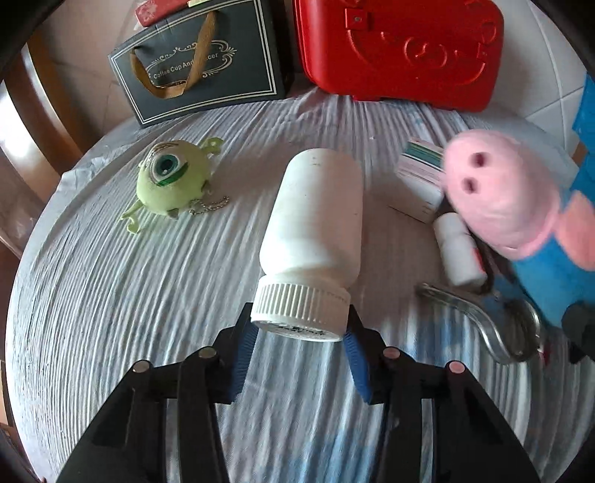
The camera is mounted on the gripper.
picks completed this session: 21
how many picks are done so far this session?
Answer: 21 picks have been completed this session.
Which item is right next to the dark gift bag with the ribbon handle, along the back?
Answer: the red case
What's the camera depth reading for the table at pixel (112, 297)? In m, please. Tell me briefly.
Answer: About 0.150 metres.
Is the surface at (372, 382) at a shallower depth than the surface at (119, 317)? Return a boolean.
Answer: True
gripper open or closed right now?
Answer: partly open
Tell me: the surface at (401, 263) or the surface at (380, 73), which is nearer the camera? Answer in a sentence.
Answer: The surface at (401, 263) is nearer.
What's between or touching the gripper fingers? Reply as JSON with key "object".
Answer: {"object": "white bottle with ribbed cap"}
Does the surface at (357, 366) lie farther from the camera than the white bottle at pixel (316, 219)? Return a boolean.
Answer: False
